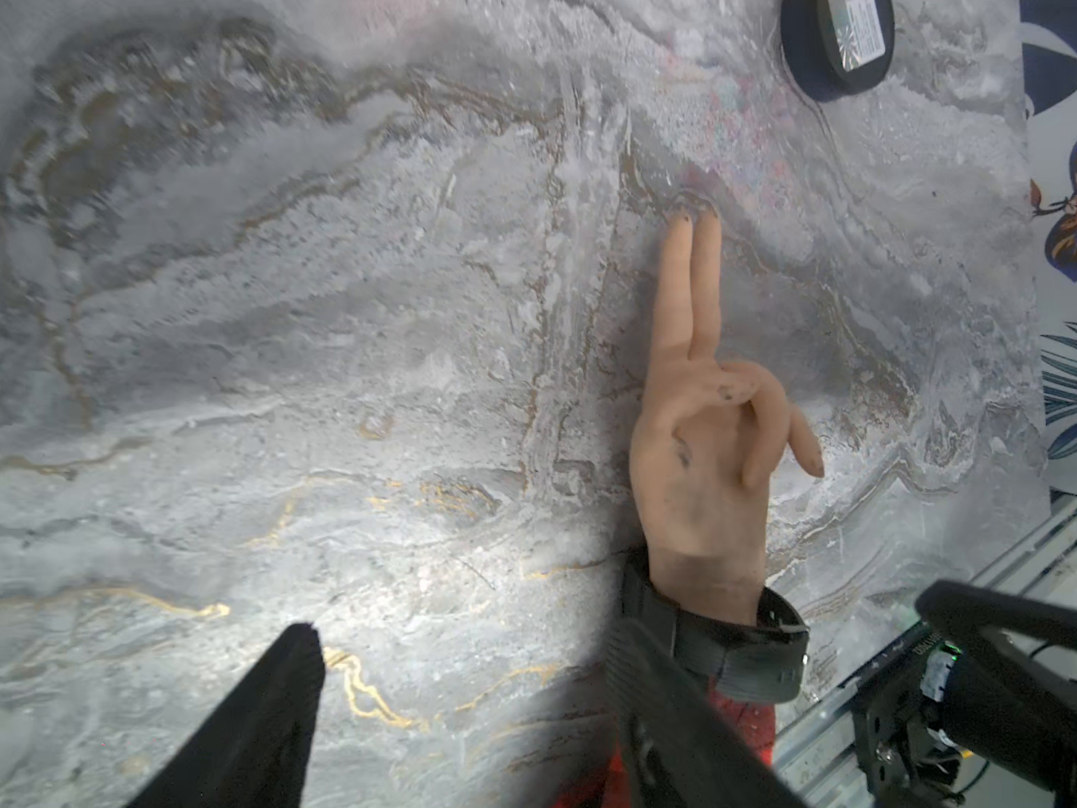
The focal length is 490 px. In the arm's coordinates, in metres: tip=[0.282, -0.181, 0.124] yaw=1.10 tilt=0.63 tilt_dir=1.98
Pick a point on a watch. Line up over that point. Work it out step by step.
Watch: at (751, 659)
Where the gripper would land: (348, 512)
Gap right in the picture: about 0.152 m
Gap up in the picture: about -0.059 m
Picture right, in the arm's axes = (cos(yaw), sin(yaw)) = (cos(1.10), sin(1.10)) = (0.454, 0.891)
Picture up, in the arm's axes = (-sin(yaw), cos(yaw)) = (-0.891, 0.454)
Move = gap right * picture right + gap up * picture up = 0.152 * (0.454, 0.891) + (-0.059) * (-0.891, 0.454) = (0.122, 0.109) m
New position = tip + move = (0.282, -0.181) + (0.122, 0.109) = (0.404, -0.072) m
Distance to move = sqrt(0.122^2 + 0.109^2) = 0.164 m
Already lined up (within 0.02 m)? 0.164 >= 0.02, so no
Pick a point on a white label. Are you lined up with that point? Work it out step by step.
White label: at (858, 40)
Where the gripper would land: (348, 512)
Gap right in the picture: about 0.304 m
Gap up in the picture: about 0.242 m
Picture right, in the arm's axes = (cos(yaw), sin(yaw)) = (cos(1.10), sin(1.10)) = (0.454, 0.891)
Picture up, in the arm's axes = (-sin(yaw), cos(yaw)) = (-0.891, 0.454)
Move = gap right * picture right + gap up * picture up = 0.304 * (0.454, 0.891) + 0.242 * (-0.891, 0.454) = (-0.078, 0.381) m
New position = tip + move = (0.282, -0.181) + (-0.078, 0.381) = (0.204, 0.200) m
Distance to move = sqrt((-0.078)^2 + 0.381^2) = 0.389 m
Lined up (within 0.02 m)? 0.389 >= 0.02, so no
